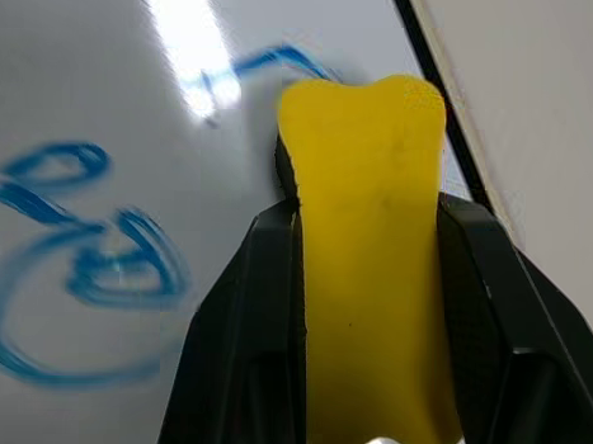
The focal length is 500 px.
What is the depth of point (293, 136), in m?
0.092
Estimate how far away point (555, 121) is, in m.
0.140
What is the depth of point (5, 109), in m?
0.104
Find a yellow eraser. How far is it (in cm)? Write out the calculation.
Location: (368, 248)
Edges: (360, 86), (378, 436)
Span in the image = sqrt((378 - 360)^2 + (436 - 86)^2) = 350 px
Real span ≈ 6.0 cm
Distance from the camera = focal length * real span / span in the image = 500 * 6.0 / 350 = 8.6 cm
